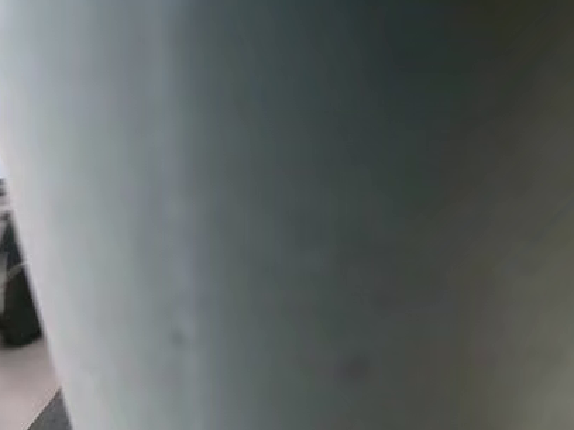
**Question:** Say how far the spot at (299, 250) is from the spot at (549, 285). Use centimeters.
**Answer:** 2 cm

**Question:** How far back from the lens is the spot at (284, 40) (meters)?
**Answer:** 0.04 m

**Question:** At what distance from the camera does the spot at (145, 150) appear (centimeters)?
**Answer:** 5 cm

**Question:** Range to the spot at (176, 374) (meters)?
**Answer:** 0.05 m

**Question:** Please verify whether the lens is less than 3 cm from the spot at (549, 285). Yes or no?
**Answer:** No

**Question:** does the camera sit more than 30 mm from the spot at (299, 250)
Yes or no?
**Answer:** Yes

